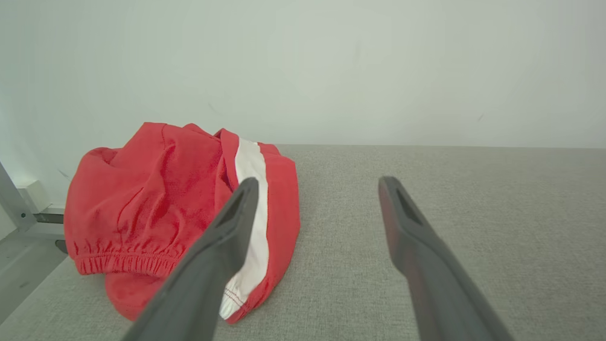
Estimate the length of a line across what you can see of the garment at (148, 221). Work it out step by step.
True size ≈ 20.5 cm
Endpoints: (65, 218), (299, 227)
Size in the image = √((299 − 65)² + (227 − 218)²) = 234 px
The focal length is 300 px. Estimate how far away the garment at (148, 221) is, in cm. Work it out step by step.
Depth = focal length × true size ÷ size in the image = 300 × 20.5 ÷ 234 = 26.3 cm
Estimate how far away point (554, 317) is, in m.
0.215
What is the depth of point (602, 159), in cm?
41.9
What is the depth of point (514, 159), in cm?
42.3
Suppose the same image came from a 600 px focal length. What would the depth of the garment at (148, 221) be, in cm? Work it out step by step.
Depth = focal length × true size ÷ size in the image = 600 × 20.5 ÷ 234 = 52.6 cm
